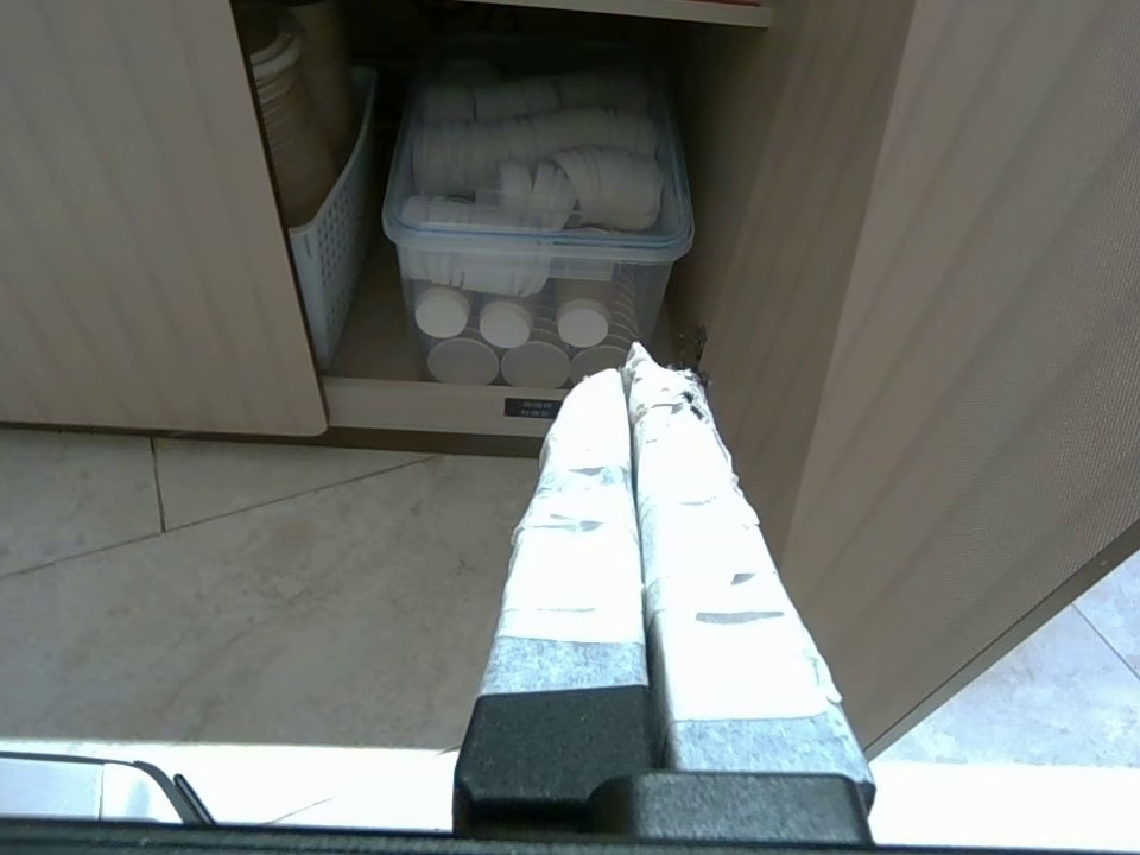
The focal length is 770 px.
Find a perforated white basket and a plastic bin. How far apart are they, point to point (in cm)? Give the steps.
Perforated white basket: at (331, 239), depth ~ 81.5 cm
Plastic bin: at (538, 211), depth ~ 80.1 cm
Gap across the image ~ 22.2 cm
Depth gap = 81.5 - 80.1 = 1.4 cm
Distance = sqrt(gap across the image**2 + depth gap**2) = sqrt(22.2**2 + 1.4**2) = 22.2 cm
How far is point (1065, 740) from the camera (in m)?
0.765
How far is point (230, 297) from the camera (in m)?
0.716
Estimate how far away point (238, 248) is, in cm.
67.5
